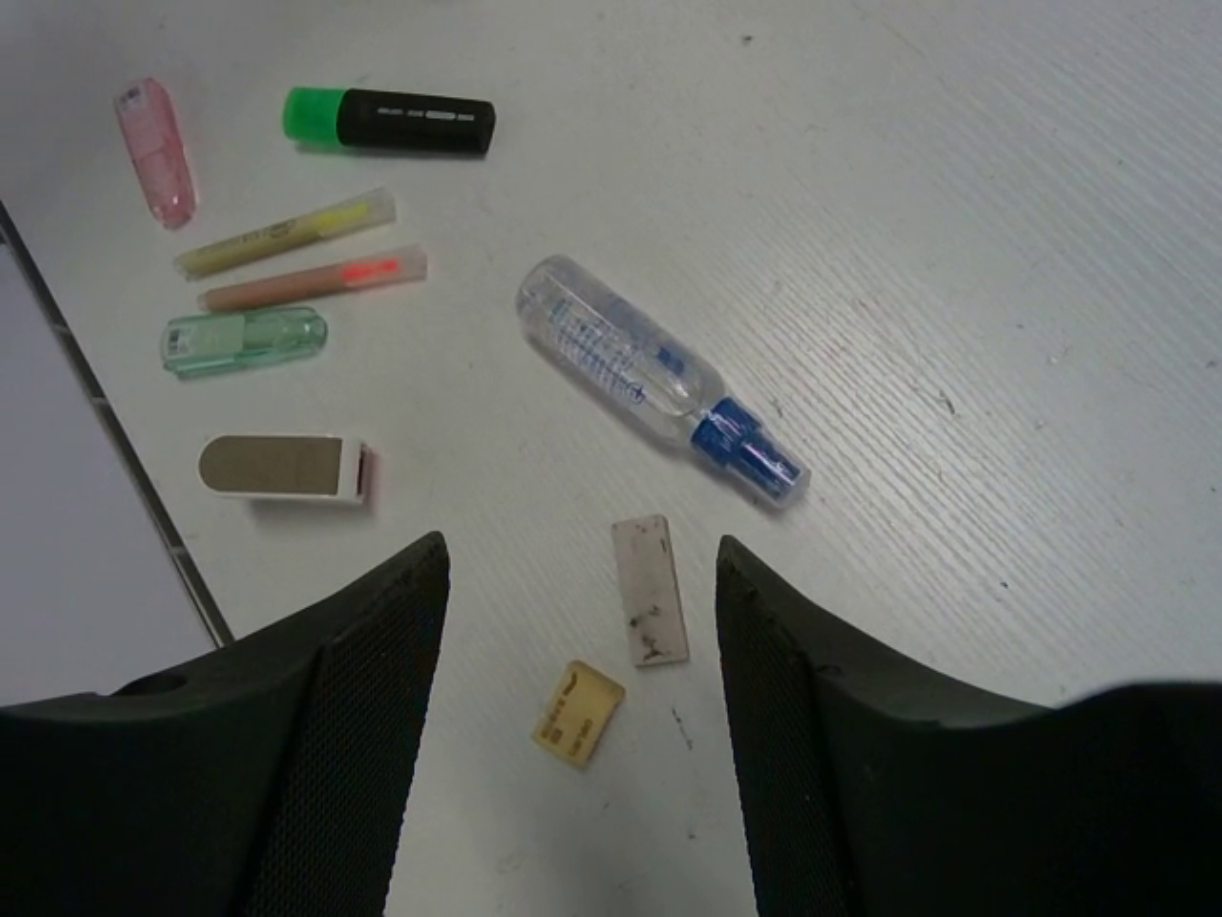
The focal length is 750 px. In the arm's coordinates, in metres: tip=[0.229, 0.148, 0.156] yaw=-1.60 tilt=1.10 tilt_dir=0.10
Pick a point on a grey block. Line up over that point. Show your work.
Grey block: at (648, 589)
Where the gripper would land: (688, 586)
Gap right in the picture ≈ -0.014 m
Gap up in the picture ≈ -0.001 m
Picture right, in the arm's axes = (cos(yaw), sin(yaw)) = (cos(-1.60), sin(-1.60)) = (-0.029, -1.000)
Picture up, in the arm's axes = (-sin(yaw), cos(yaw)) = (1.000, -0.029)
Move = gap right × picture right + gap up × picture up = -0.014 × (-0.029, -1.000) + (-0.001) × (1.000, -0.029) = (-0.001, 0.014) m
Target = tip + move = (0.229, 0.148) + (-0.001, 0.014) = (0.228, 0.162) m
Length of the move = √((-0.001)² + 0.014²) = 0.014 m
Already lined up (within 0.02 m)? 0.014 < 0.02, so yes
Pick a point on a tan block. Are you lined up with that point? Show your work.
Tan block: at (579, 713)
Where the gripper would land: (688, 586)
Gap right in the picture ≈ -0.040 m
Gap up in the picture ≈ -0.047 m
Picture right, in the arm's axes = (cos(yaw), sin(yaw)) = (cos(-1.60), sin(-1.60)) = (-0.029, -1.000)
Picture up, in the arm's axes = (-sin(yaw), cos(yaw)) = (1.000, -0.029)
Move = gap right × picture right + gap up × picture up = -0.040 × (-0.029, -1.000) + (-0.047) × (1.000, -0.029) = (-0.046, 0.041) m
Target = tip + move = (0.229, 0.148) + (-0.046, 0.041) = (0.183, 0.189) m
Length of the move = √((-0.046)² + 0.041²) = 0.062 m
Lined up (within 0.02 m)? 0.062 ≥ 0.02, so no
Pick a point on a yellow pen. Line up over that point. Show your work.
Yellow pen: at (287, 232)
Where the gripper would land: (688, 586)
Gap right in the picture ≈ -0.188 m
Gap up in the picture ≈ 0.165 m
Picture right, in the arm's axes = (cos(yaw), sin(yaw)) = (cos(-1.60), sin(-1.60)) = (-0.029, -1.000)
Picture up, in the arm's axes = (-sin(yaw), cos(yaw)) = (1.000, -0.029)
Move = gap right × picture right + gap up × picture up = -0.188 × (-0.029, -1.000) + 0.165 × (1.000, -0.029) = (0.170, 0.183) m
Target = tip + move = (0.229, 0.148) + (0.170, 0.183) = (0.399, 0.331) m
Length of the move = √(0.170² + 0.183²) = 0.250 m
Already lined up (within 0.02 m)? 0.250 ≥ 0.02, so no
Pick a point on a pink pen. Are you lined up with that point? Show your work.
Pink pen: at (316, 281)
Where the gripper would land: (688, 586)
Gap right in the picture ≈ -0.171 m
Gap up in the picture ≈ 0.139 m
Picture right, in the arm's axes = (cos(yaw), sin(yaw)) = (cos(-1.60), sin(-1.60)) = (-0.029, -1.000)
Picture up, in the arm's axes = (-sin(yaw), cos(yaw)) = (1.000, -0.029)
Move = gap right × picture right + gap up × picture up = -0.171 × (-0.029, -1.000) + 0.139 × (1.000, -0.029) = (0.144, 0.167) m
Target = tip + move = (0.229, 0.148) + (0.144, 0.167) = (0.373, 0.315) m
Length of the move = √(0.144² + 0.167²) = 0.221 m
Lined up (within 0.02 m)? 0.221 ≥ 0.02, so no
